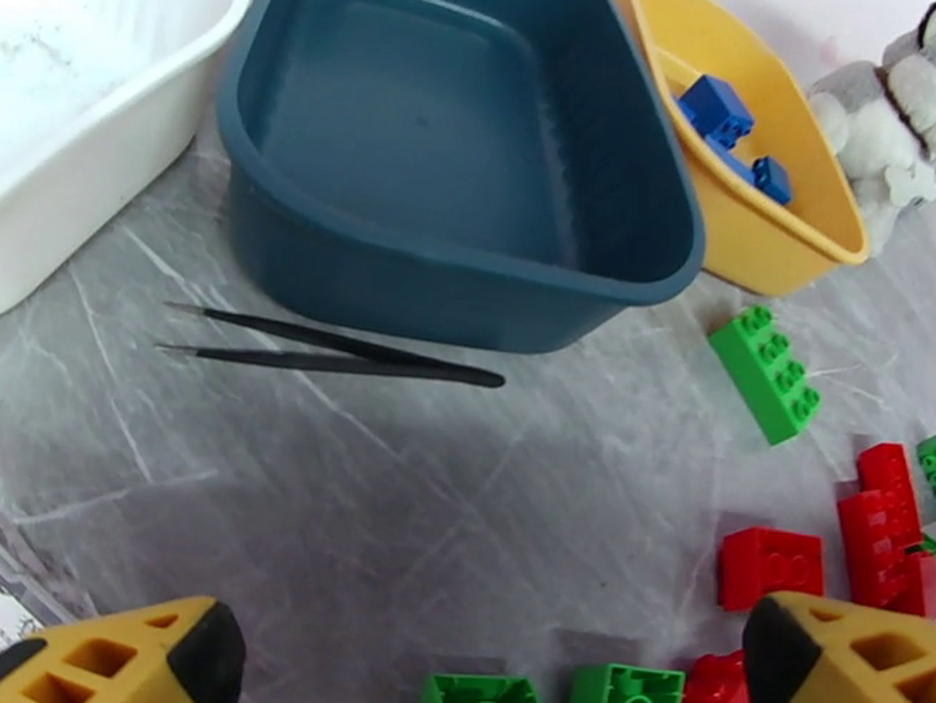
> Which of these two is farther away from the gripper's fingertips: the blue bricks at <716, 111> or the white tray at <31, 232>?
the blue bricks
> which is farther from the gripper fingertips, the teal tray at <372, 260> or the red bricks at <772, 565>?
the red bricks
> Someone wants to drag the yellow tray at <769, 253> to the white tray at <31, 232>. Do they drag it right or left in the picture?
left
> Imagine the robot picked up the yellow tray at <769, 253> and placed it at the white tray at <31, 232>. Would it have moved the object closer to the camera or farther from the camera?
closer
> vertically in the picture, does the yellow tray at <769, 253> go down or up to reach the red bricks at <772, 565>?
down
